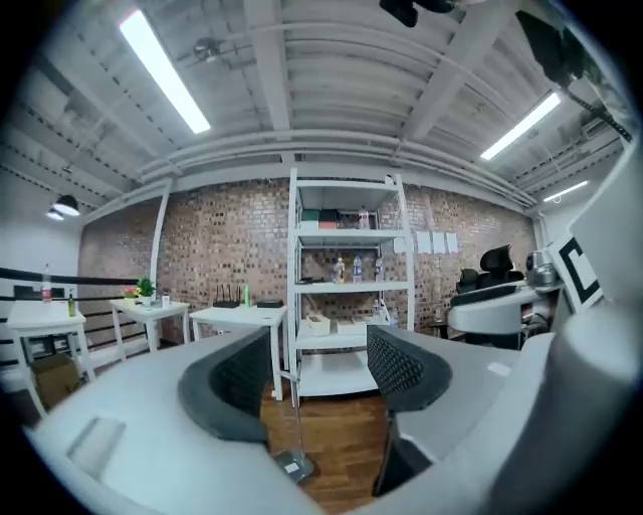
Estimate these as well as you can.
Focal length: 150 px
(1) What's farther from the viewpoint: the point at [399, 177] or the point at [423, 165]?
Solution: The point at [423, 165]
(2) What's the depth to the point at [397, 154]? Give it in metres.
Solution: Approx. 1.59 meters
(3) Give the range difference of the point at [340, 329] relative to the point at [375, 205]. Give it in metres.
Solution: Approx. -0.48 meters
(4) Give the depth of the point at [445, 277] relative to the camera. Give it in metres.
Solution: Approx. 1.79 meters
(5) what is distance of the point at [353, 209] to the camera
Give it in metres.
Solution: Approx. 1.75 meters
